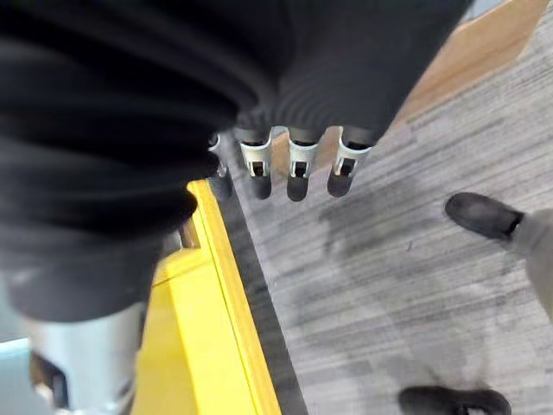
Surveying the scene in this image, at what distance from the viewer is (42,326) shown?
0.049 m

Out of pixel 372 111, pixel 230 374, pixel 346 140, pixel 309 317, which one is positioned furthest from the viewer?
pixel 309 317

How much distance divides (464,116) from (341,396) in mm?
669

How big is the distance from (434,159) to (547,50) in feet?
0.878

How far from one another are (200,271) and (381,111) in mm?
477

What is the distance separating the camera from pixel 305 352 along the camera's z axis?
2.265 feet

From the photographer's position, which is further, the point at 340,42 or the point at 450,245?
the point at 450,245

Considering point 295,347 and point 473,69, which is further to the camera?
point 295,347

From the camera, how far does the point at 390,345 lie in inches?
23.67

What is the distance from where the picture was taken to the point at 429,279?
22.49 inches

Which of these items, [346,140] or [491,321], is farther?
[491,321]

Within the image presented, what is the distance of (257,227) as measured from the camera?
75.7cm

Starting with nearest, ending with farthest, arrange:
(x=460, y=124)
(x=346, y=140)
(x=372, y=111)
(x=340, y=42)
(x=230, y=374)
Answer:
(x=340, y=42)
(x=372, y=111)
(x=346, y=140)
(x=230, y=374)
(x=460, y=124)

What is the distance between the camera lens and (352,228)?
0.637 m

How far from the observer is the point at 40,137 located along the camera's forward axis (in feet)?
0.135

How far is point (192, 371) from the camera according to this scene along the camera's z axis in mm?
521

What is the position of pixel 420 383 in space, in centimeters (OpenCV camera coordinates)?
(32.9, 34.1, 57.6)

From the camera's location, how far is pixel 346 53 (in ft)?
0.210

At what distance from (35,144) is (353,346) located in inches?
27.96

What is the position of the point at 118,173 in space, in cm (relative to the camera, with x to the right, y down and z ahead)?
(-2.6, -0.8, 4.9)

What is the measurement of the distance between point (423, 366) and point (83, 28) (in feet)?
2.377

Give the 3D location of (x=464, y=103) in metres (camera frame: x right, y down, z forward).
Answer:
(0.403, -0.236, 0.551)

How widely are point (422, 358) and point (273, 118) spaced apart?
66.7 centimetres
